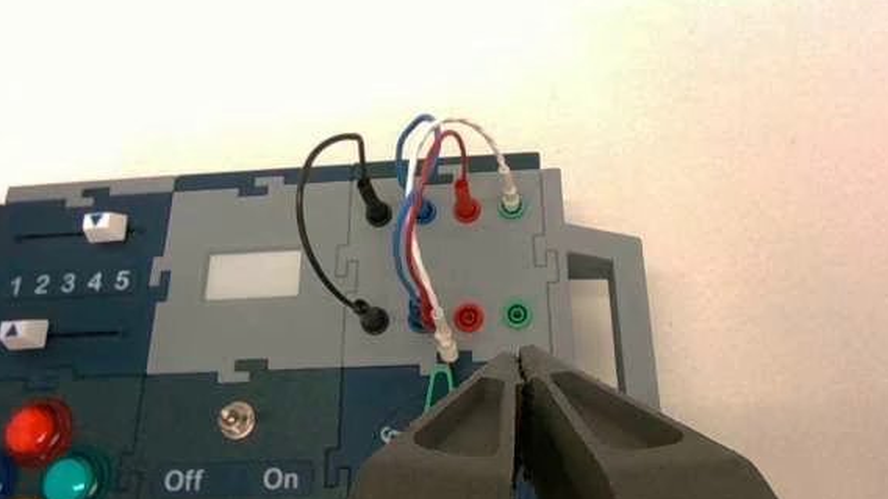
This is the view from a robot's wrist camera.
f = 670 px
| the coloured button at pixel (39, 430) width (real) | 0.029 meters |
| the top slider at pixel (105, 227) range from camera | 0.337 meters |
